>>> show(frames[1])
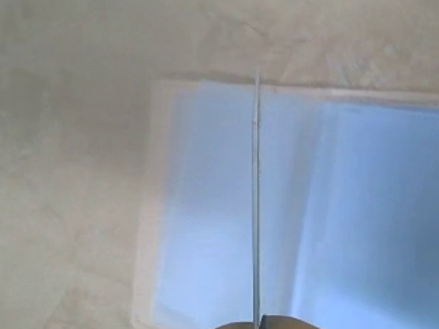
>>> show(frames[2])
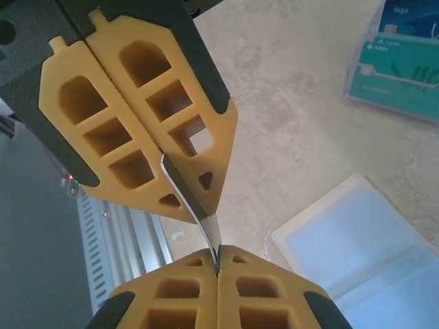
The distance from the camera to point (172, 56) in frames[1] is 23.2 cm.
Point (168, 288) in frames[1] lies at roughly 22.3 cm from the camera.
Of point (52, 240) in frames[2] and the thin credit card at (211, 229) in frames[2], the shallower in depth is the thin credit card at (211, 229) in frames[2].
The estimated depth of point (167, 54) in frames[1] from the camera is 23.4 cm.
